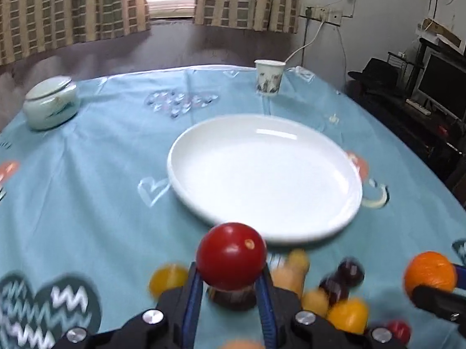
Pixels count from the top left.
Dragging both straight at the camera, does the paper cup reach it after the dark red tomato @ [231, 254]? yes
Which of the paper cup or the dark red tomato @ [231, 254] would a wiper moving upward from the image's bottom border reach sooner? the dark red tomato
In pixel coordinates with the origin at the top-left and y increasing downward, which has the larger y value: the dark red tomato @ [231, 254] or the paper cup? the dark red tomato
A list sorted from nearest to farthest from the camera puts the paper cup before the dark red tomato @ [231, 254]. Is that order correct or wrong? wrong
